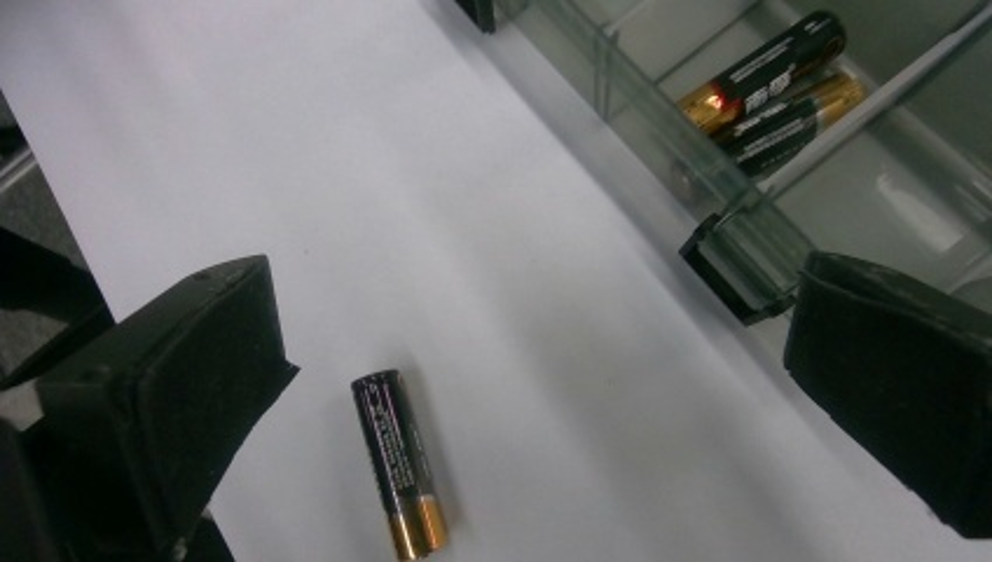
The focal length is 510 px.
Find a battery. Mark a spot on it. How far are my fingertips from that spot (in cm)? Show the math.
Where the fingertips would meet: pixel (535, 310), depth ≈ 11.2 cm
Battery: pixel (394, 443), depth ≈ 13.7 cm
Forward = object depth - fingertip depth = 13.7 - 11.2 = 2.5 cm
Right of the fingertips ≈ -3.6 cm
Down from the fingertips ≈ 3.8 cm
Distance = sqrt(forward^2 + right^2 + down^2) = sqrt(2.5^2 + (-3.6)^2 + 3.8^2) = 5.8 cm
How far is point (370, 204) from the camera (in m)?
0.163
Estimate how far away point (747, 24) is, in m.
0.151
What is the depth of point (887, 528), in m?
0.123
